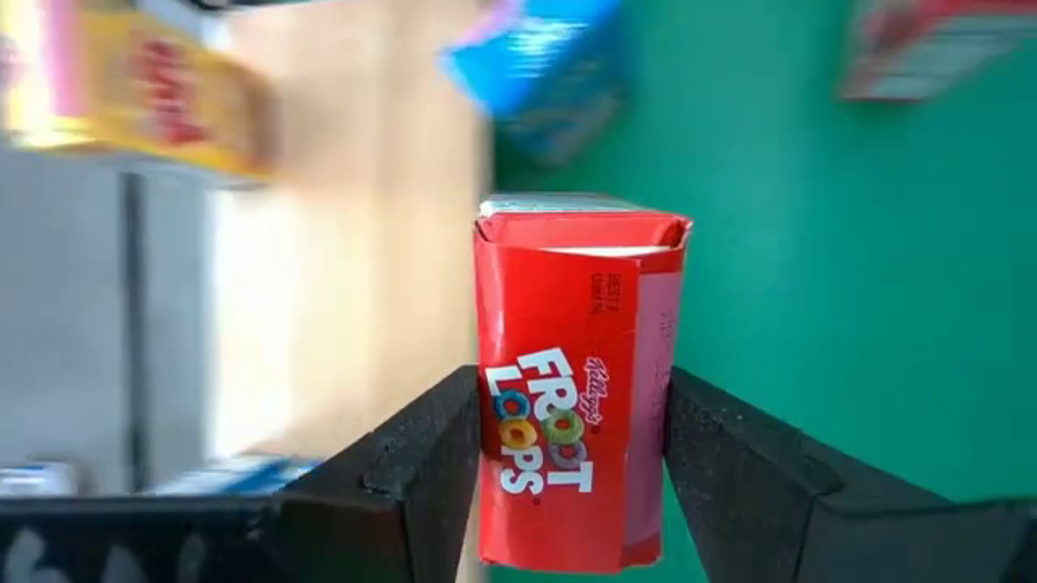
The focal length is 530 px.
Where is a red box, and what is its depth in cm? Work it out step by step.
Pixel: (577, 251)
Edges: (479, 379), (664, 388)
Size in the image = √((664 - 479)² + (388 - 379)²) = 185 px
True size ≈ 3.4 cm
Depth = focal length · true size / size in the image = 530 · 3.4 / 185 = 9.7 cm
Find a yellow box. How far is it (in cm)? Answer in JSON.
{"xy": [120, 89], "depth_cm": 24.4}
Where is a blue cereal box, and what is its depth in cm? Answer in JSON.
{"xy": [535, 63], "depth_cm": 22.5}
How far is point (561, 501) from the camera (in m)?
0.10
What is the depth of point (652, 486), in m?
0.10
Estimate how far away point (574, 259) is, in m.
0.09
